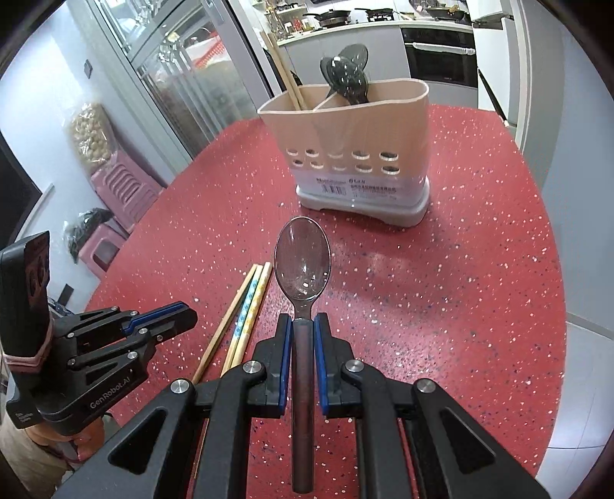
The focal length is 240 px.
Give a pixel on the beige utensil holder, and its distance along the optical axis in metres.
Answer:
(345, 127), 0.161 metres

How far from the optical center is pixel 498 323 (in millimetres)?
138

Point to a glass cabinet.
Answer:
[184, 77]

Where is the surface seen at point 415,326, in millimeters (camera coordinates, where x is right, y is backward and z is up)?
(91, -167, -51)

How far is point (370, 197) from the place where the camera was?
0.215 m

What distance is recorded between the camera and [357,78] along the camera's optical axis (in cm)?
16.7

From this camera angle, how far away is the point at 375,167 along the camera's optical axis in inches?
7.24

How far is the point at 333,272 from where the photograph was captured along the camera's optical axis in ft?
0.729

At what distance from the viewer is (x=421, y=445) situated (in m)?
0.046

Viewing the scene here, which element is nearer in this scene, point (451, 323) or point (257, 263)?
point (451, 323)

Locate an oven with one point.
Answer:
(441, 57)

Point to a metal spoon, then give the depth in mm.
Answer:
(302, 264), 130 mm

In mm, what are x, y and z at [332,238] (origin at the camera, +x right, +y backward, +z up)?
(33, -245, 25)

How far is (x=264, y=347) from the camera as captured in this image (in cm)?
9.3

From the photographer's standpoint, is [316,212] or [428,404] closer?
[428,404]

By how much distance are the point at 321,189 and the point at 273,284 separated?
11.1cm

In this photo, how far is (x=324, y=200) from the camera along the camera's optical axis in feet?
0.834

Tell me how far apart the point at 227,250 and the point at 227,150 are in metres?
0.348

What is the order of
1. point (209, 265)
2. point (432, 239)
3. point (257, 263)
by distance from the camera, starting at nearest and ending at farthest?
point (432, 239), point (257, 263), point (209, 265)

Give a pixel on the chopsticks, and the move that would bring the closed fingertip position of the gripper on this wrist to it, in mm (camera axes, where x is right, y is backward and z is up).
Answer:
(245, 307), offset (-55, -99, -8)

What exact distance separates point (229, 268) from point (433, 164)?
0.296 meters

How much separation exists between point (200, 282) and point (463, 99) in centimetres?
199.8
